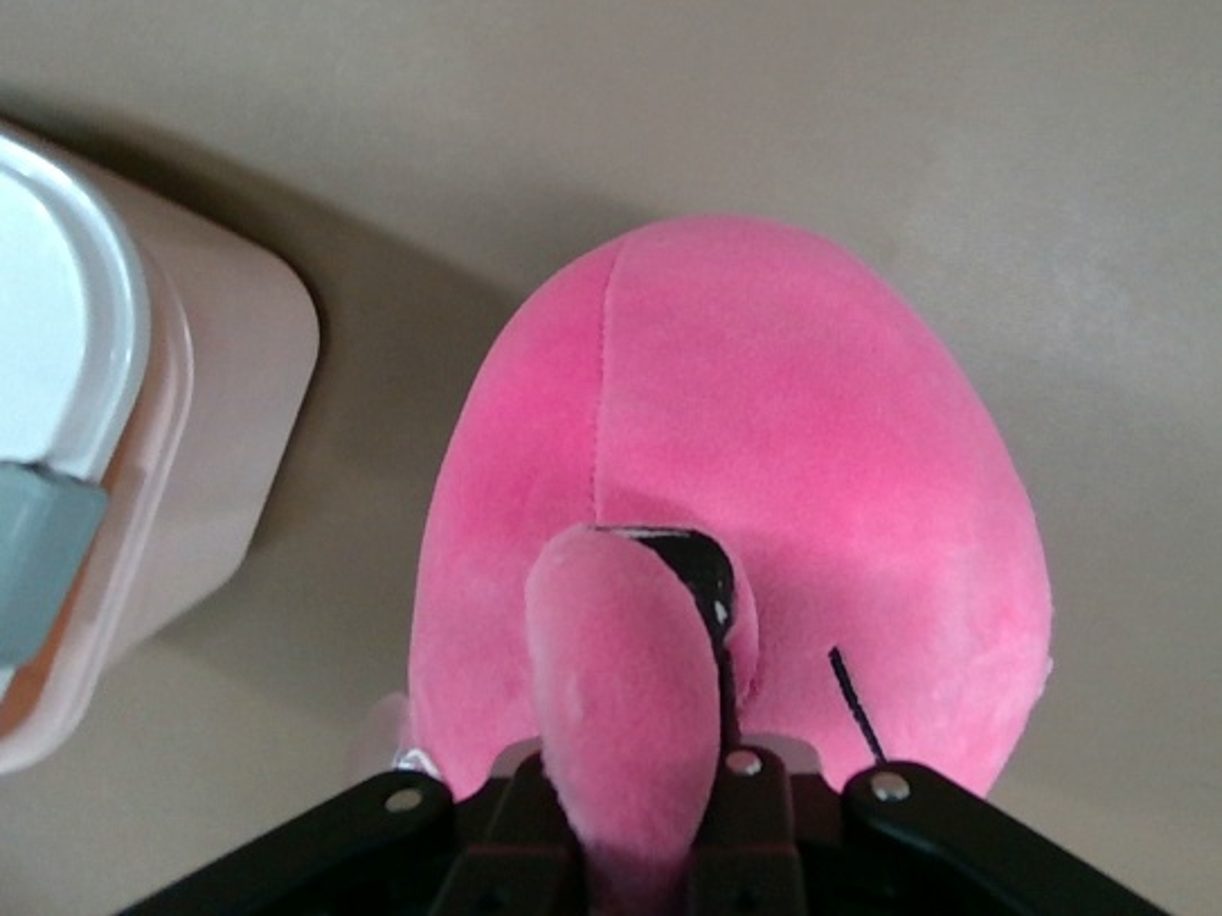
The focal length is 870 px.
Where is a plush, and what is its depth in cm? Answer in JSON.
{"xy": [622, 703], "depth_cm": 11.5}
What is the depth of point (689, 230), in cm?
22.5
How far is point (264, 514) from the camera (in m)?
0.465
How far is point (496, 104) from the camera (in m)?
0.419
